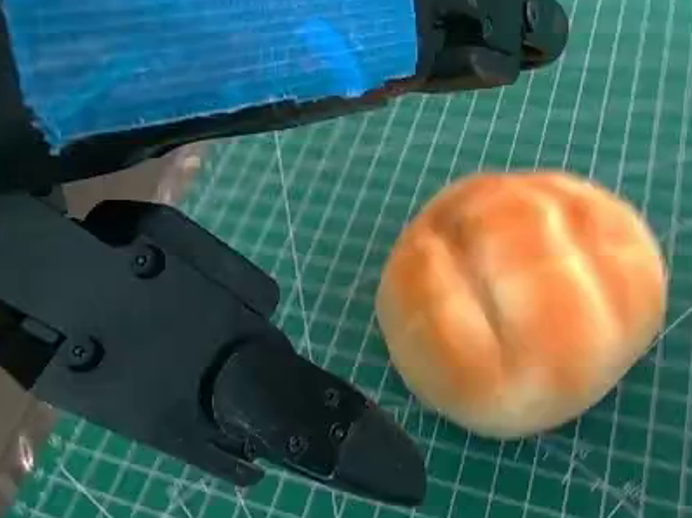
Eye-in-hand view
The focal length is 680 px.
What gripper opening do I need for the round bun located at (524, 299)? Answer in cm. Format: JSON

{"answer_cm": 6.9}

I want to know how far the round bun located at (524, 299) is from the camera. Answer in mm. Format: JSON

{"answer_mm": 166}

